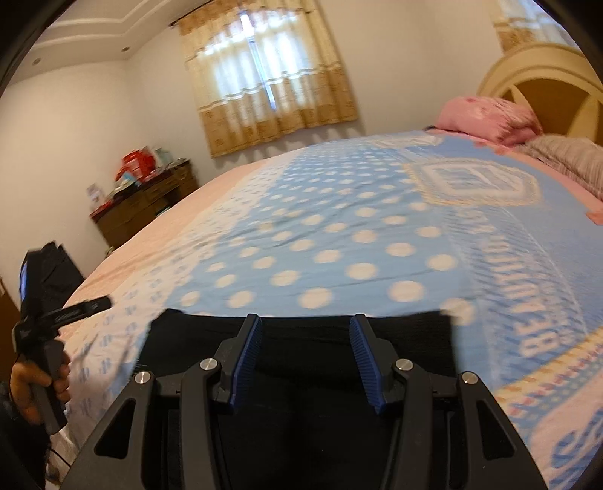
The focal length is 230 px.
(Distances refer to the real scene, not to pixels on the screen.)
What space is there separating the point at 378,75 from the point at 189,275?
7.339 ft

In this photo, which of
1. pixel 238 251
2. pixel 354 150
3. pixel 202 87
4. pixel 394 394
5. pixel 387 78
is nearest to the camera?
pixel 394 394

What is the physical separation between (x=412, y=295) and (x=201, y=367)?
0.185 meters

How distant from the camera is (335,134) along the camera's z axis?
196.7 cm

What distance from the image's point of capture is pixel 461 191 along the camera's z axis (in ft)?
1.124

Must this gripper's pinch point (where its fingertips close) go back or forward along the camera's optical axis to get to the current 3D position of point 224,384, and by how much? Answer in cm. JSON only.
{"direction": "back", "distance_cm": 6.4}

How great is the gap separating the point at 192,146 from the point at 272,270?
2557mm

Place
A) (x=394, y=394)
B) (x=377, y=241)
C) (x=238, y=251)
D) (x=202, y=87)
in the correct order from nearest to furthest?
(x=394, y=394) < (x=377, y=241) < (x=238, y=251) < (x=202, y=87)

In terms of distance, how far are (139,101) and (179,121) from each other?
2.523 feet

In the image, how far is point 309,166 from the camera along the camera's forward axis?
0.781 metres

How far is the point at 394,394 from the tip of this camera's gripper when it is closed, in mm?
74

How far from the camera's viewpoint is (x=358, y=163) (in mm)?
648

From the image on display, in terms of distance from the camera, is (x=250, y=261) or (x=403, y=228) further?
(x=250, y=261)

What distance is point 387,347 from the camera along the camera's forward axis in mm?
84

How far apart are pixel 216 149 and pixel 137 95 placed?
148.9 cm

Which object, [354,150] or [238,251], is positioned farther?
[354,150]

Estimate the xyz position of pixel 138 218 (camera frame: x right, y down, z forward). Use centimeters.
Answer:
(-141.6, -35.1, 159.2)

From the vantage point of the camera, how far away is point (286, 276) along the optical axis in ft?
0.898

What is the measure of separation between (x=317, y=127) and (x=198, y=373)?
229.5 centimetres

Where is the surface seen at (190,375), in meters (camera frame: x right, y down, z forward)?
(-0.039, 0.040, 0.065)

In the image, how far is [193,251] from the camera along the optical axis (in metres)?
0.421

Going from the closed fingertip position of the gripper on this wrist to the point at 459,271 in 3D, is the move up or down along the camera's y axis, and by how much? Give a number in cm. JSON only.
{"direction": "up", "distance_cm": 2.4}

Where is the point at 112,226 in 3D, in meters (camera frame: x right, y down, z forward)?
(-1.700, -0.295, 1.525)

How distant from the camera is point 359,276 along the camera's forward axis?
239mm

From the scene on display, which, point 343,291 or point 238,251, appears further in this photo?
point 238,251

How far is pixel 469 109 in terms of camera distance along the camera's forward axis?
69.5 cm

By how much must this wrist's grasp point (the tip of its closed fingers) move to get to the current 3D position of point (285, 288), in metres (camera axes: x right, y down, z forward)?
(-0.021, -0.005, 0.126)
